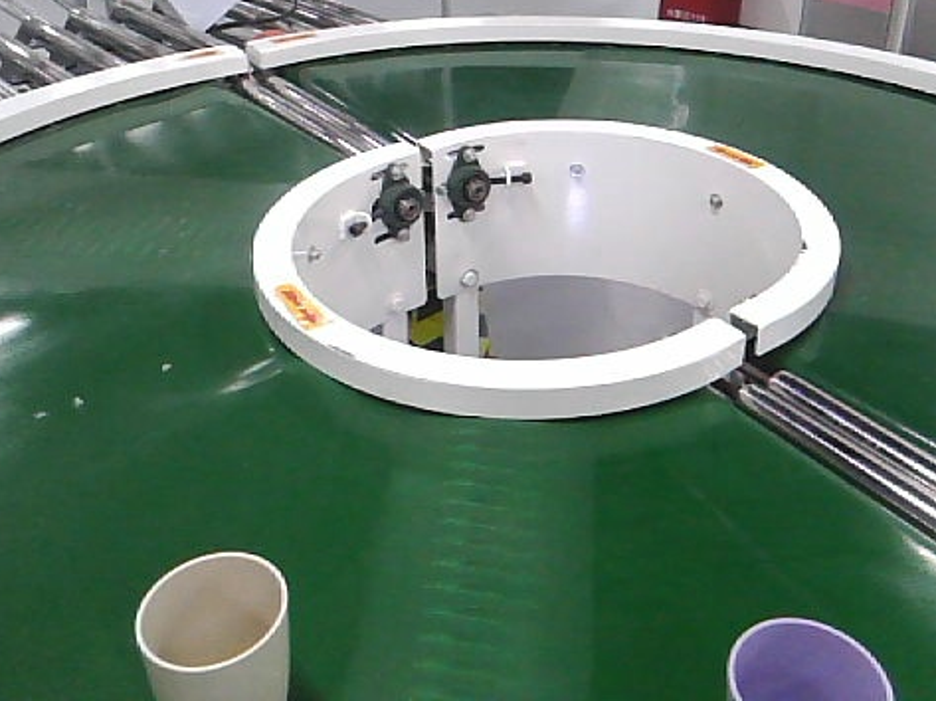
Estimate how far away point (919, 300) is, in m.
1.018
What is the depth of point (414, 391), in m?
0.826
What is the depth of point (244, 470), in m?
0.779
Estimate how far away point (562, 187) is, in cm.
135.9
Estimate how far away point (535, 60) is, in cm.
183.6
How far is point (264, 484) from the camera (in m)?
0.762
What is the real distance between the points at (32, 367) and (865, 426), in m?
0.756
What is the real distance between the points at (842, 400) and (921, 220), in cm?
40.2
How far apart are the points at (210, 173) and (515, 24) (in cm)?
73.0
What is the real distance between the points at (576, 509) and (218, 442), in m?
0.302
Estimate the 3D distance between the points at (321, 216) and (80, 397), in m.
0.354
